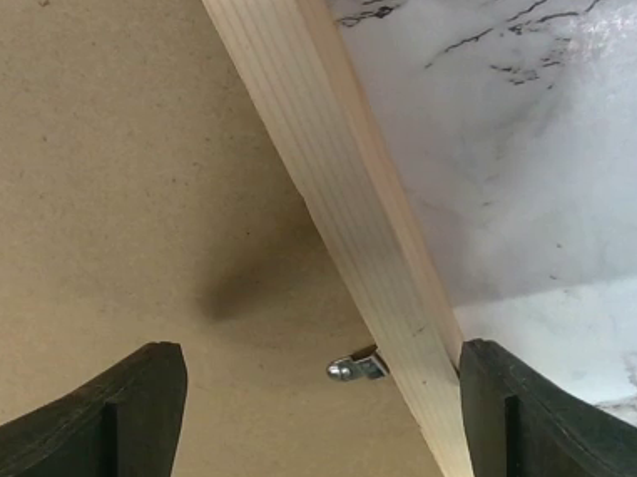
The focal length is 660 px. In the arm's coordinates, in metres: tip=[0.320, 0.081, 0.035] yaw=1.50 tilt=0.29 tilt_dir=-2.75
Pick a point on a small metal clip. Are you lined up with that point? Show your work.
Small metal clip: at (363, 365)
Going straight down, the gripper lands at: (332, 305)
Error right in the picture ≈ 0.007 m
Error up in the picture ≈ -0.018 m
Picture right, in the arm's axes = (cos(yaw), sin(yaw)) = (cos(1.50), sin(1.50)) = (0.071, 0.997)
Picture up, in the arm's axes = (-sin(yaw), cos(yaw)) = (-0.997, 0.071)
Move = error right × picture right + error up × picture up = 0.007 × (0.071, 0.997) + (-0.018) × (-0.997, 0.071) = (0.018, 0.006) m
Goal = tip + move = (0.320, 0.081) + (0.018, 0.006) = (0.338, 0.087) m
Distance to move = √(0.018² + 0.006²) = 0.019 m
Lined up (within 0.02 m)? 0.019 < 0.02, so yes
